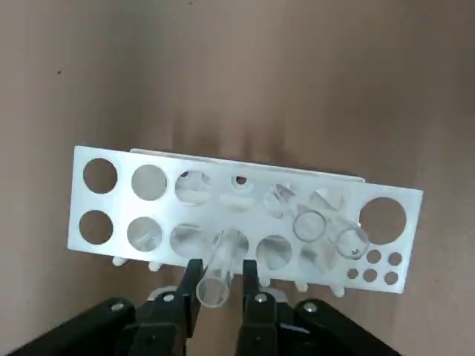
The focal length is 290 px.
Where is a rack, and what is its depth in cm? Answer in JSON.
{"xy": [97, 204], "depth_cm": 18.3}
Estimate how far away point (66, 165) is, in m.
0.28
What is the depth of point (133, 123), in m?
0.27
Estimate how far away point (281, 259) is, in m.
0.19
